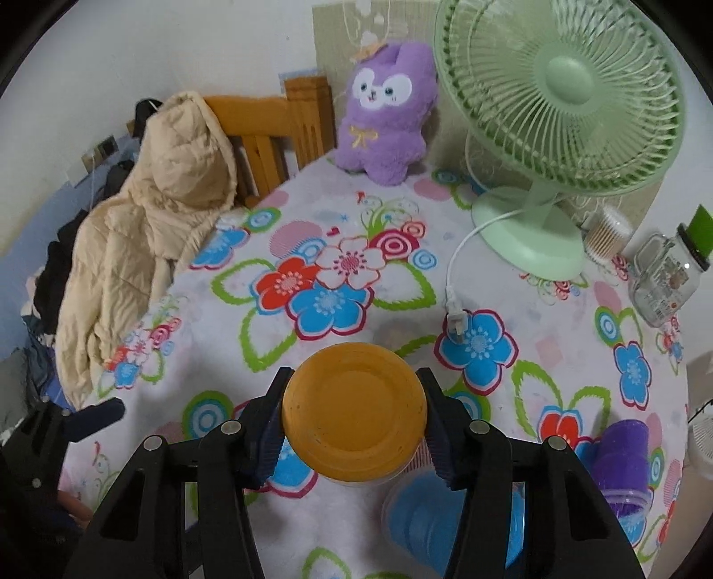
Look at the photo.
Give the depth of the point at 460,389 relative to the camera.
20.4 cm or so.
Give the depth of the floral tablecloth located at 312,250 relative to the camera.
29.7 cm or so.
Give the depth of the orange cup located at 352,428 relative to the camera.
9.2 cm or so.
Give the depth of the point at 391,405 relative to the camera.
9.4 cm or so.
